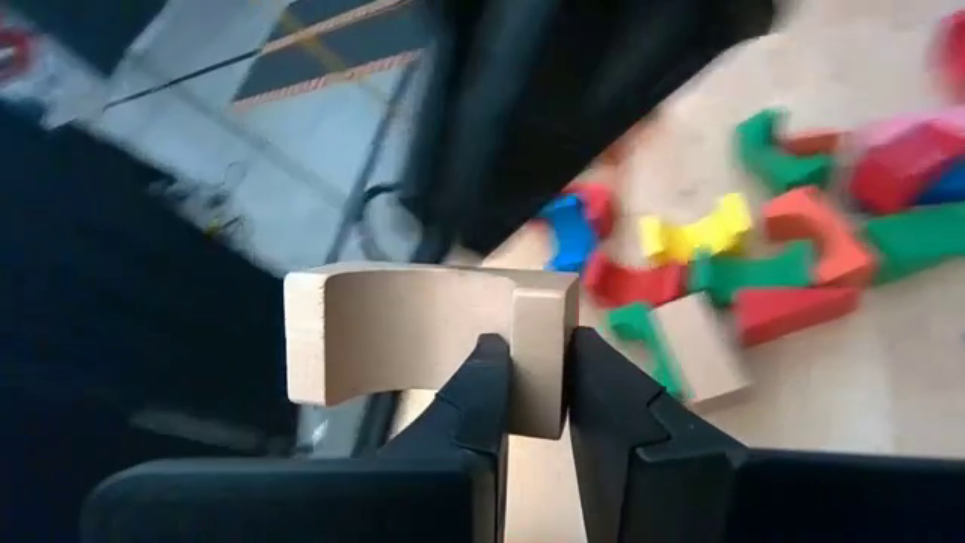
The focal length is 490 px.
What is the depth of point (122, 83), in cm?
350.0
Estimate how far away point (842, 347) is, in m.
0.27
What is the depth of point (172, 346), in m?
1.19
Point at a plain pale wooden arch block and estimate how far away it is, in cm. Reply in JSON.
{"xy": [386, 322], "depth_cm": 11.7}
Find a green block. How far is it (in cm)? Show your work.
Position in the image: (786, 171)
Edge pixels: (742, 122), (813, 184)
Size in the image = sqrt((813 - 742)^2 + (184 - 122)^2) = 94 px
Real size: about 6.2 cm
Depth = focal length * real size / size in the image = 490 * 6.2 / 94 = 32.3 cm
